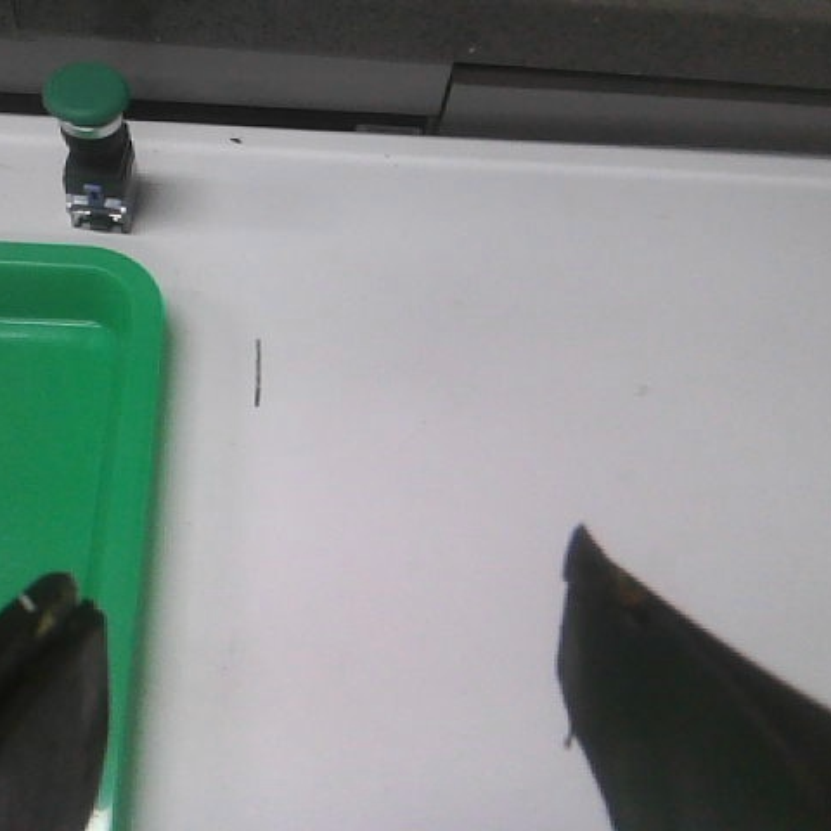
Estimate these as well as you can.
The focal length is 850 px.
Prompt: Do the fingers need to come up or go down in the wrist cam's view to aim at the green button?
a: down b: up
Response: b

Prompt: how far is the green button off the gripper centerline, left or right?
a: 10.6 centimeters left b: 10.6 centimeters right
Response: a

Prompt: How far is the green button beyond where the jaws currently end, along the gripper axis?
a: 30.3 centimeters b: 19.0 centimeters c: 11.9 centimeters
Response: a

